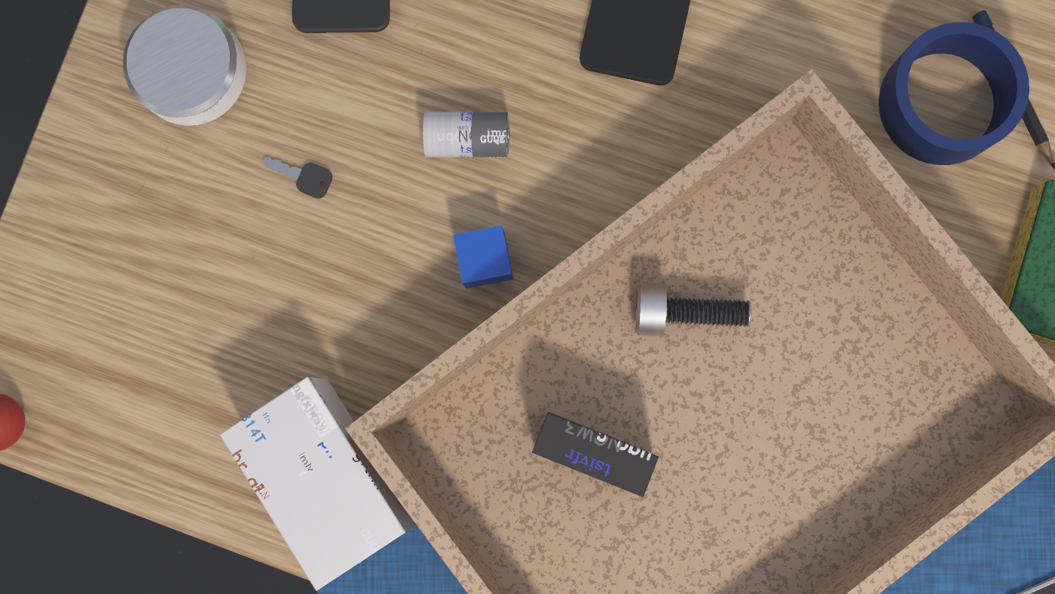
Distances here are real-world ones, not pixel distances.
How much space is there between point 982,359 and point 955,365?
2.0 cm

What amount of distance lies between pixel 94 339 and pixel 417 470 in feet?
0.864

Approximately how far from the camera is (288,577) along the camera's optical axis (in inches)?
59.56

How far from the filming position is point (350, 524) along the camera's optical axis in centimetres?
81.6

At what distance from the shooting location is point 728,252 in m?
0.889

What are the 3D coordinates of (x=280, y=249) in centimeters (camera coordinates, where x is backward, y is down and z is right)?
(-90.8, -3.6, -18.5)

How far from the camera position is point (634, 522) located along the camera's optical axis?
873 mm

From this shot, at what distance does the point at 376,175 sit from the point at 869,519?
17.31 inches

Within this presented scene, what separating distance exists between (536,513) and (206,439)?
0.821 ft

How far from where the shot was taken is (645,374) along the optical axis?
0.883 meters

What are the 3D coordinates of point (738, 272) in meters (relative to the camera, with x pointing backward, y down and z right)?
(-0.887, -0.018, 0.155)

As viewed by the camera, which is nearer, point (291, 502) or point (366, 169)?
point (291, 502)

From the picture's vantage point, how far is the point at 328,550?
2.673 ft

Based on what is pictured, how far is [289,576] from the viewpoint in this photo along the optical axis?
1.513 meters

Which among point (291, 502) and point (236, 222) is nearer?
point (291, 502)

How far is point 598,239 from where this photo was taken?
82.1 centimetres
